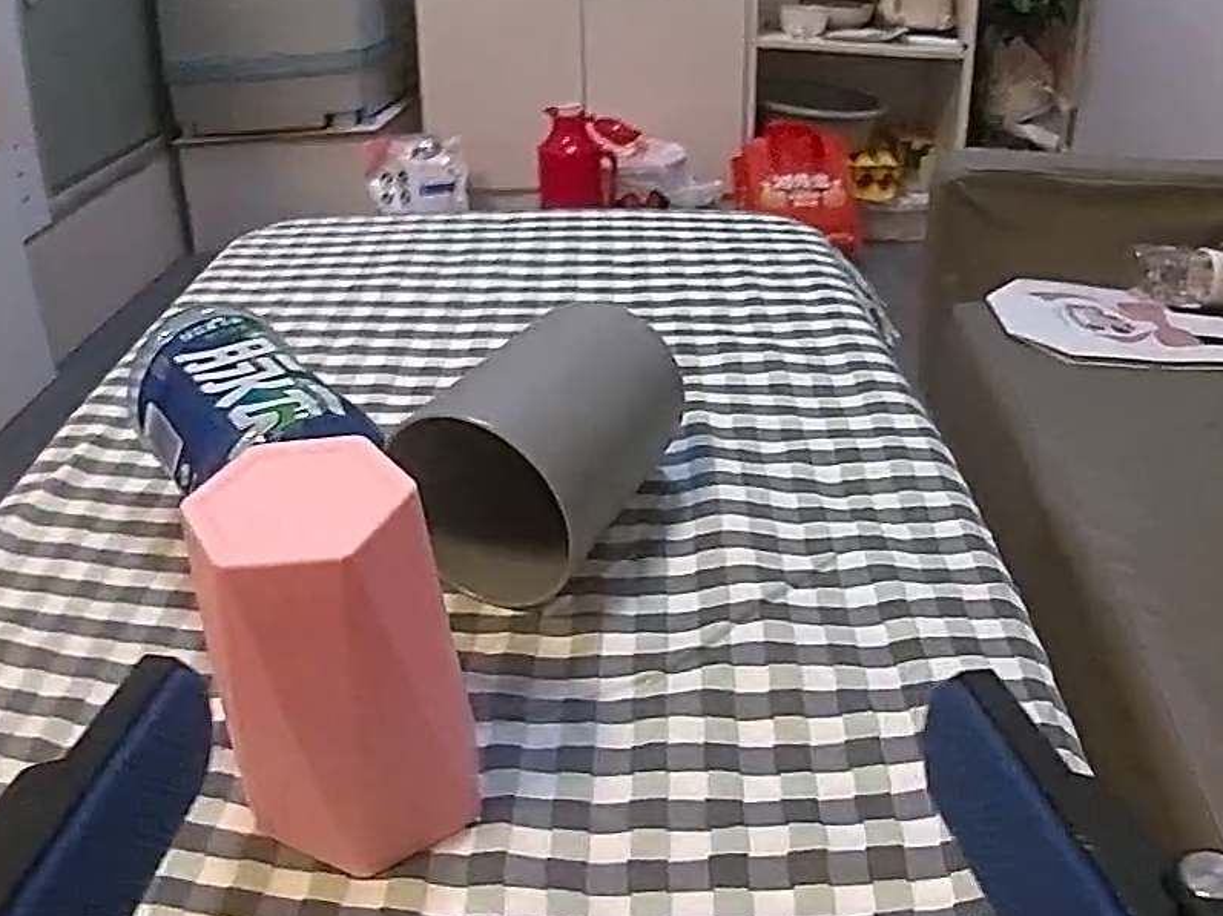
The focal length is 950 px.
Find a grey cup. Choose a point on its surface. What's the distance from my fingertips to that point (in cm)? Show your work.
Where the fingertips would meet: at (580, 666), depth ≈ 12.9 cm
Grey cup: at (551, 444), depth ≈ 27.7 cm
Ahead = object depth - fingertip depth = 27.7 - 12.9 = 14.8 cm
Right of the fingertips ≈ -0.7 cm
Down from the fingertips ≈ -2.5 cm
Total distance = sqrt(ahead^2 + right^2 + down^2) = sqrt(14.8^2 + (-0.7)^2 + (-2.5)^2) = 15.0 cm
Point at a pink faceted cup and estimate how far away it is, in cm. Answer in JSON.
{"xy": [336, 651], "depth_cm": 18.7}
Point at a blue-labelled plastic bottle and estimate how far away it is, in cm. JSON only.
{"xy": [244, 398], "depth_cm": 29.5}
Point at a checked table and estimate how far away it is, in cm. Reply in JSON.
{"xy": [728, 912], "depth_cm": 20.2}
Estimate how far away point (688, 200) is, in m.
1.810
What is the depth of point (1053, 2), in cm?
178.3
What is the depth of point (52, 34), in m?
1.514
